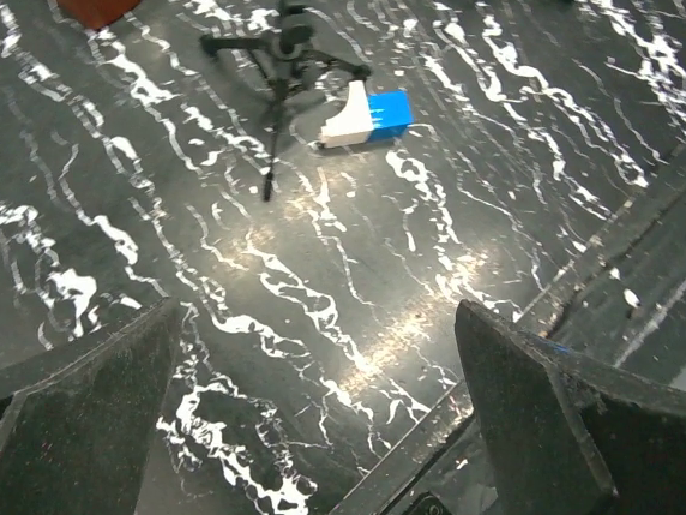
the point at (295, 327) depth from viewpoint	0.42 m.
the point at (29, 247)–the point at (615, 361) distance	0.56 m.
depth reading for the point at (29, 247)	0.39 m.
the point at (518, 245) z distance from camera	0.47 m.
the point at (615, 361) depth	0.47 m.
